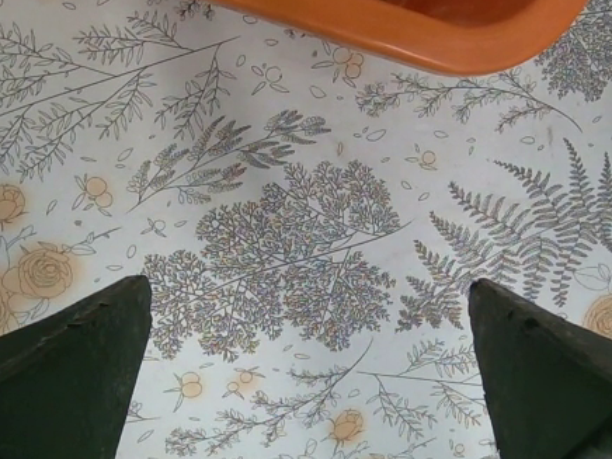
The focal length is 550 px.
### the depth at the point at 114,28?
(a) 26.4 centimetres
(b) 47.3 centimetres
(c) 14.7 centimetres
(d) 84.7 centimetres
(a)

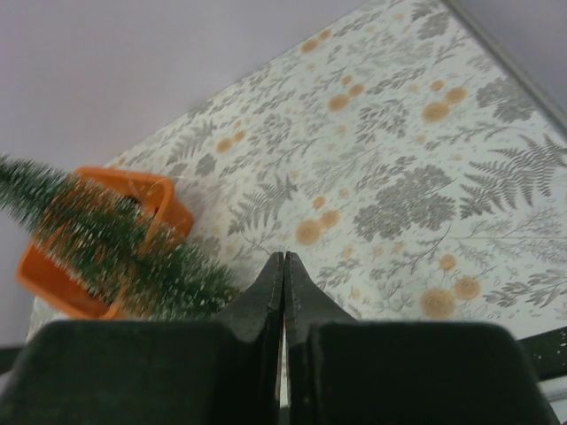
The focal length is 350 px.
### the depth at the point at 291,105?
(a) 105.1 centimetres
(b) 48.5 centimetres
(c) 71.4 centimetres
(c)

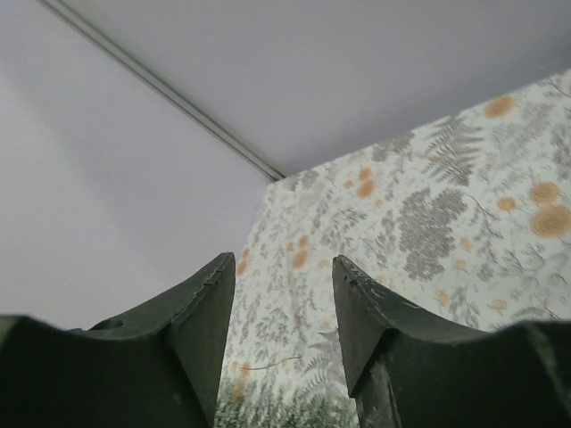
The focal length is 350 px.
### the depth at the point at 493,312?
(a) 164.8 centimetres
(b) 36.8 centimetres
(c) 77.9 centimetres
(b)

